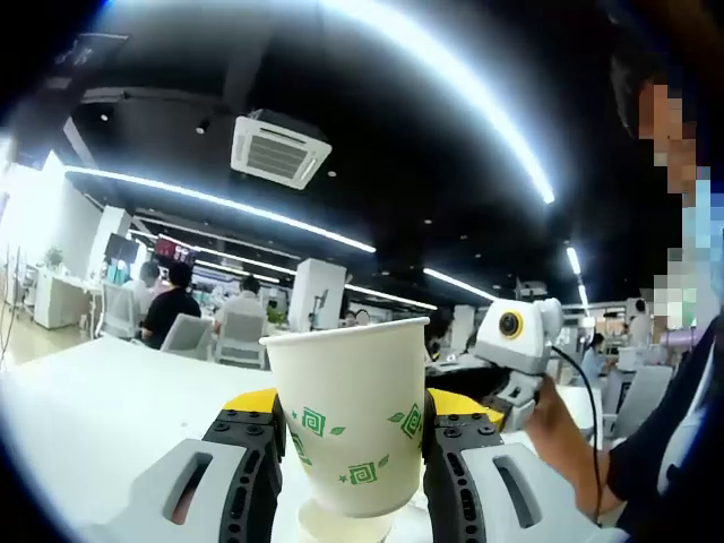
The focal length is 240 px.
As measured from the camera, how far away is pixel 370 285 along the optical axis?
5.934 m

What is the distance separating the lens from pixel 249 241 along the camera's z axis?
5768mm

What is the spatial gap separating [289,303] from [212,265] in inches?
96.80

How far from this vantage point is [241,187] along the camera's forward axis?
305.5 cm

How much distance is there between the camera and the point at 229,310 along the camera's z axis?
83.03 inches

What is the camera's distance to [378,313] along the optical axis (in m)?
5.923

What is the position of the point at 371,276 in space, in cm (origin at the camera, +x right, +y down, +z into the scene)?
(32.9, -16.4, 599.5)

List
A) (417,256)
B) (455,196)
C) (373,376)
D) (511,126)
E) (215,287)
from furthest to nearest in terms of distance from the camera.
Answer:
(215,287), (417,256), (455,196), (511,126), (373,376)

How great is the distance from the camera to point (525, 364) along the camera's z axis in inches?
6.55

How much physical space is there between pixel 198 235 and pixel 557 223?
304.51 inches

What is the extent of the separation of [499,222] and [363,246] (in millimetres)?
2512

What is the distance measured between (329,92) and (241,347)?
8.237ft

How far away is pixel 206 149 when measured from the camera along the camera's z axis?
217.7cm

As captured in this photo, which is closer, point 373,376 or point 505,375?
point 373,376

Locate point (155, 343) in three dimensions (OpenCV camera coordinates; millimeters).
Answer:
(-1564, 464, 1313)

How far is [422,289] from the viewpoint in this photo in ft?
19.327

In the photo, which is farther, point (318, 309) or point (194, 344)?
point (318, 309)

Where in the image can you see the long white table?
[102, 396]
